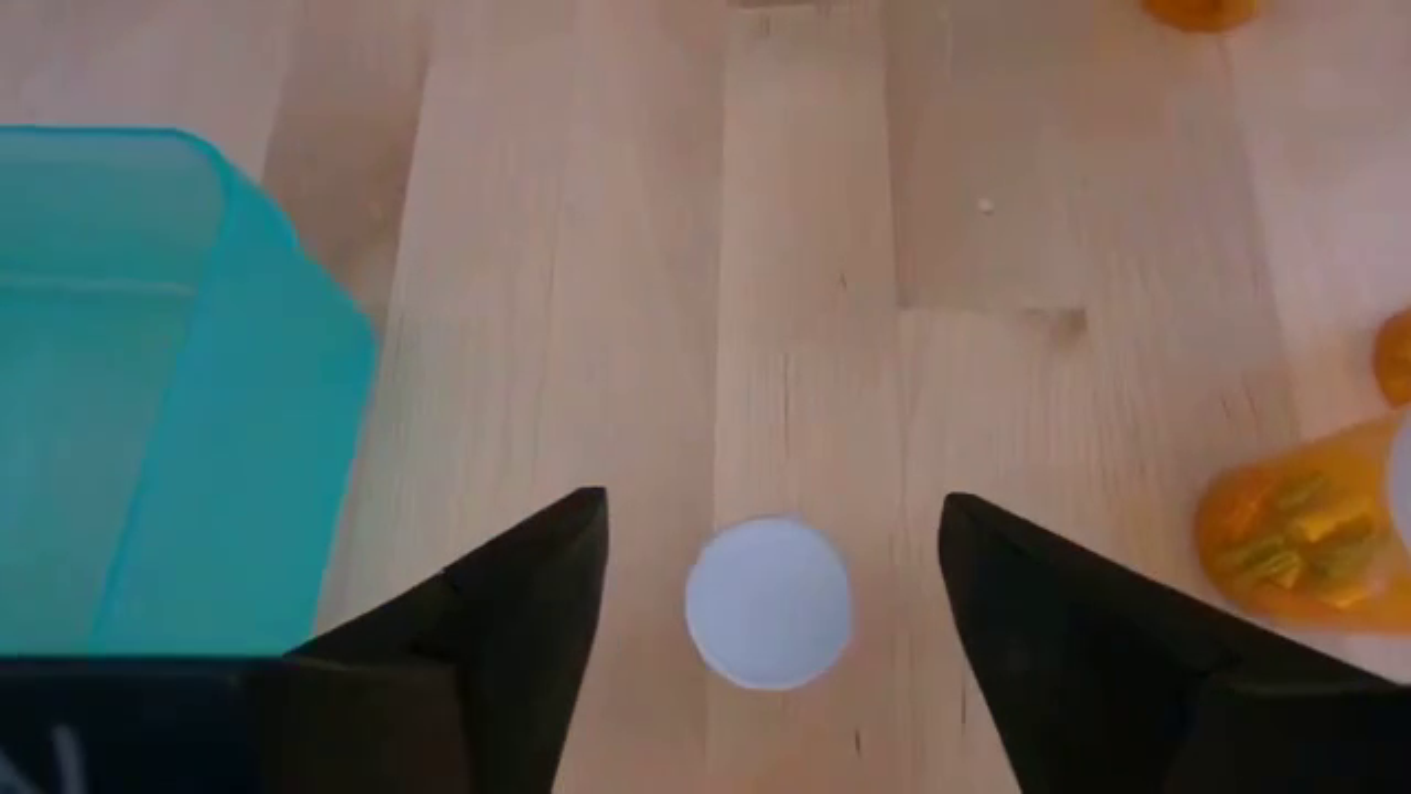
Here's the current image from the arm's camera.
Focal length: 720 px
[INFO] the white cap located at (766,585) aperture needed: 26mm
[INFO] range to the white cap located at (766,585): 113mm
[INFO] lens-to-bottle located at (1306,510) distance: 147mm
